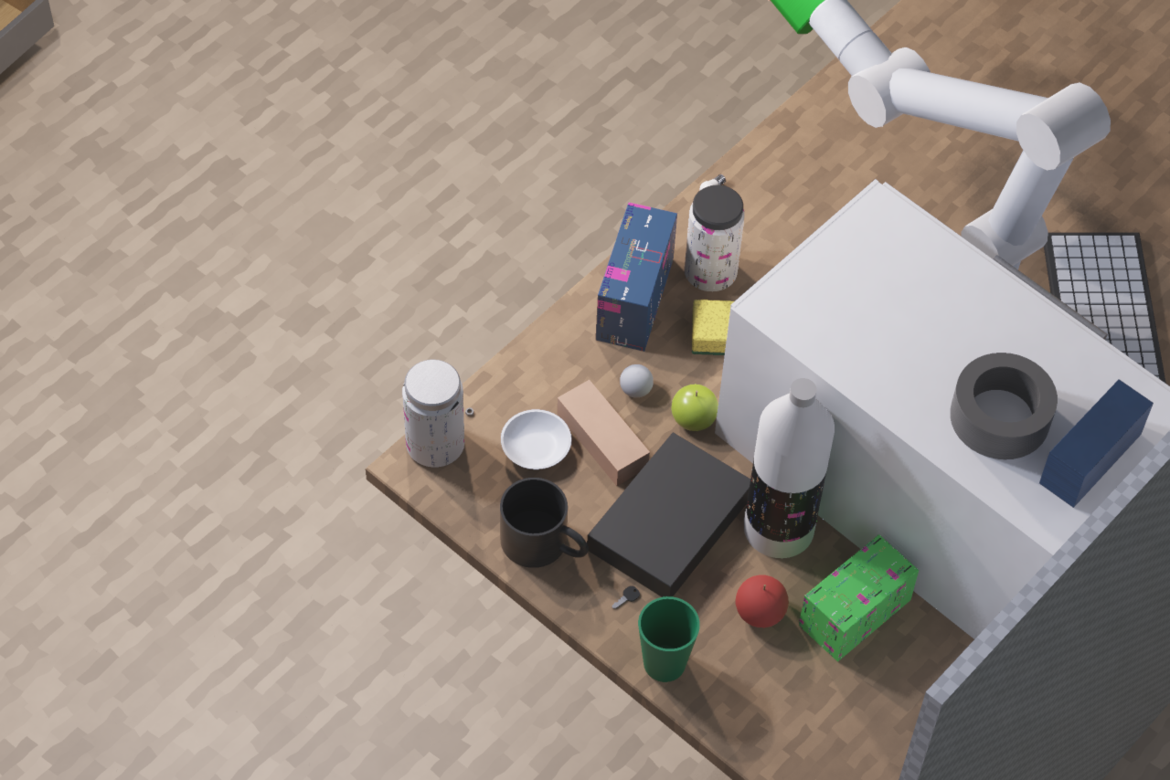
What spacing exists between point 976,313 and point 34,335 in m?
1.882

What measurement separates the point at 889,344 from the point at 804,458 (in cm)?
17.3

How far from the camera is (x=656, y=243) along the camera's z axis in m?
3.210

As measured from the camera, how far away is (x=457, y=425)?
10.081ft

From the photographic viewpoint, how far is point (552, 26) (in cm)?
462.6

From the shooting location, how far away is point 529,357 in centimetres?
322.9

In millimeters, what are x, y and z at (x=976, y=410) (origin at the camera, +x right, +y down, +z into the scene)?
(442, 23, 2814)

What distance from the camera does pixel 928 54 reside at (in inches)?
139.18

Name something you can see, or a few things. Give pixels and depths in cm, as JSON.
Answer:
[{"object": "mug", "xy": [537, 523], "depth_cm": 308.6}]

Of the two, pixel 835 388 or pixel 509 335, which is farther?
pixel 509 335

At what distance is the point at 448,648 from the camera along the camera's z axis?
12.802ft

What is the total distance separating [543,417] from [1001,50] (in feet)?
2.991

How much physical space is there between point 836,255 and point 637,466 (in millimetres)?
372

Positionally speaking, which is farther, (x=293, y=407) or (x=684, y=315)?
(x=293, y=407)

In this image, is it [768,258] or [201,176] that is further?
[201,176]

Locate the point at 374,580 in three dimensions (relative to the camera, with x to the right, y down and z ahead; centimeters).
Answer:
(-33.5, 30.3, 396.7)

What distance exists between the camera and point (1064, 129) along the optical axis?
2.844 meters

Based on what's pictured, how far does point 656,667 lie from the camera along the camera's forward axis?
9.635 ft
